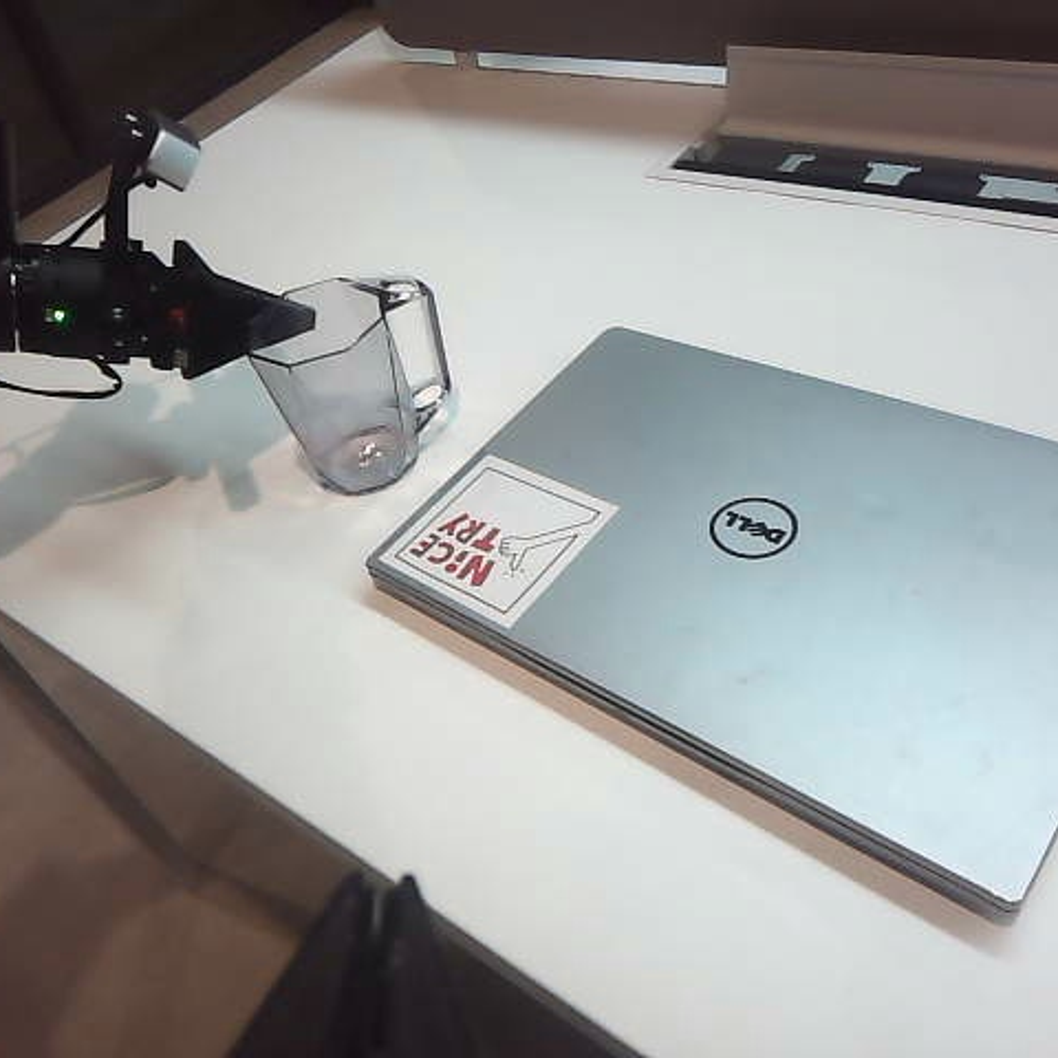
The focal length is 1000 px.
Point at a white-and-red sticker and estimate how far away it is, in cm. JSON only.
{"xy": [505, 530], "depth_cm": 51.4}
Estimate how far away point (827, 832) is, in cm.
38.6
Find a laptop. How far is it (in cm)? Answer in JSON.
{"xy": [884, 607], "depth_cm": 43.2}
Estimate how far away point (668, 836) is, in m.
0.400
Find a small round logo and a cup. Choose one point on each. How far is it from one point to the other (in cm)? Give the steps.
Small round logo: at (752, 527), depth ≈ 48.0 cm
Cup: at (340, 384), depth ≈ 53.5 cm
Gap across the image ≈ 21.9 cm
Depth gap = 53.5 - 48.0 = 5.5 cm
Distance = sqrt(gap across the image^2 + depth gap^2) = sqrt(21.9^2 + 5.5^2) = 22.6 cm
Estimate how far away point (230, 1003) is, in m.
1.216
